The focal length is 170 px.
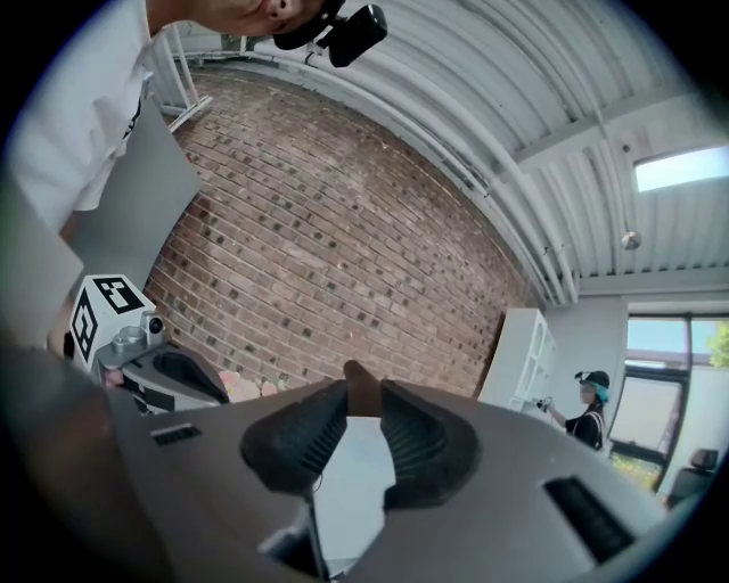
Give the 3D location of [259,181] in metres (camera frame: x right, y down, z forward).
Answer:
(-0.512, -0.545, 0.665)

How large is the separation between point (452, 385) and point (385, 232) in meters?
1.096

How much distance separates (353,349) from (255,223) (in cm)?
74.2

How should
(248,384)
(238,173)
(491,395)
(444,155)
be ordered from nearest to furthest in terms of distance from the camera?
(248,384) < (238,173) < (444,155) < (491,395)

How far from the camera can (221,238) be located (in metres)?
0.612

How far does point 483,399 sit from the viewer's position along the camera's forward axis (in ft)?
3.320

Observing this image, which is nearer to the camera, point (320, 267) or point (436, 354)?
point (320, 267)

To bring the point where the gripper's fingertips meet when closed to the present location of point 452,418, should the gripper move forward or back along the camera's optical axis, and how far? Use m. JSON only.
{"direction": "back", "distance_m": 0.054}

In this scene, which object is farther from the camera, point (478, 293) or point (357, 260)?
point (478, 293)

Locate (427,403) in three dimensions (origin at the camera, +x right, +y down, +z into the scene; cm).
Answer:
(2.9, 5.1, 7.0)

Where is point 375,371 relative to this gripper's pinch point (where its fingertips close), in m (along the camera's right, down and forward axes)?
(0.059, 0.348, 0.738)

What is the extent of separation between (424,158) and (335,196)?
0.786m

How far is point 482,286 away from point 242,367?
1572 mm

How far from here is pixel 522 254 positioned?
1.392m

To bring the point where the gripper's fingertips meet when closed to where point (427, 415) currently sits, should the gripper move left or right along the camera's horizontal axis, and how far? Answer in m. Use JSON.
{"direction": "right", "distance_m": 0.033}

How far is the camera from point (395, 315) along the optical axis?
88.9cm

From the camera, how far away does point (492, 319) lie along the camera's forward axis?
1.202m

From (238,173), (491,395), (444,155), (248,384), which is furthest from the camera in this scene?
(491,395)

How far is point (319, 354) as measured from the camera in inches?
29.64

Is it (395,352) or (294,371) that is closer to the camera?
(294,371)

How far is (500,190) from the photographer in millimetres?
917

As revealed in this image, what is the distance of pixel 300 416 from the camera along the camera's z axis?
0.059 metres

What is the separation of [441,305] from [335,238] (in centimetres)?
72.6

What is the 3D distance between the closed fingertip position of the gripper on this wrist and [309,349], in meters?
0.705

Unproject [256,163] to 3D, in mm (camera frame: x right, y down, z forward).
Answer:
(-545, -660, 656)

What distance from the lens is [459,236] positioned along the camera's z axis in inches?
42.66

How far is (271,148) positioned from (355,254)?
0.744 metres
